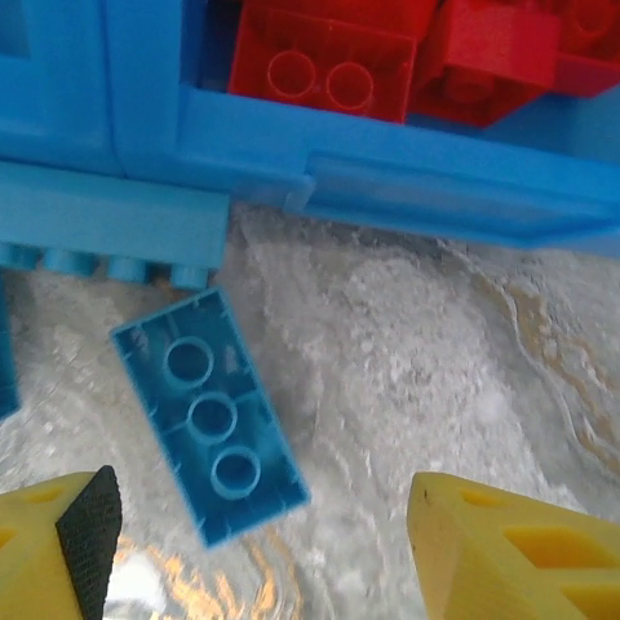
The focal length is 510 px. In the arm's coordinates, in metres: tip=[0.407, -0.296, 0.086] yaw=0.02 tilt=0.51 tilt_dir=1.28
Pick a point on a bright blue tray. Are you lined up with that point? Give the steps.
Bright blue tray: at (144, 116)
Spot straight below the gripper: (233, 449)
Gap right in the picture ≈ -0.021 m
Gap up in the picture ≈ 0.071 m
Picture right, in the arm's axes = (cos(yaw), sin(yaw)) = (cos(0.02), sin(0.02)) = (1.000, 0.020)
Picture up, in the arm's axes = (-sin(yaw), cos(yaw)) = (-0.020, 1.000)
Move = gap right × picture right + gap up × picture up = -0.021 × (1.000, 0.020) + 0.071 × (-0.020, 1.000) = (-0.022, 0.071) m
Target = tip + move = (0.407, -0.296) + (-0.022, 0.071) = (0.385, -0.225) m
Length of the move = √((-0.022)² + 0.071²) = 0.074 m
Lined up (within 0.02 m)? 0.074 ≥ 0.02, so no
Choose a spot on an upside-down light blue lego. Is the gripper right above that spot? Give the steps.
Upside-down light blue lego: at (208, 433)
Spot straight below the gripper: (233, 449)
Gap right in the picture ≈ -0.006 m
Gap up in the picture ≈ 0.004 m
Picture right, in the arm's axes = (cos(yaw), sin(yaw)) = (cos(0.02), sin(0.02)) = (1.000, 0.020)
Picture up, in the arm's axes = (-sin(yaw), cos(yaw)) = (-0.020, 1.000)
Move = gap right × picture right + gap up × picture up = -0.006 × (1.000, 0.020) + 0.004 × (-0.020, 1.000) = (-0.006, 0.004) m
Target = tip + move = (0.407, -0.296) + (-0.006, 0.004) = (0.401, -0.292) m
Length of the move = √((-0.006)² + 0.004²) = 0.007 m
Lined up (within 0.02 m)? 0.007 < 0.02, so yes
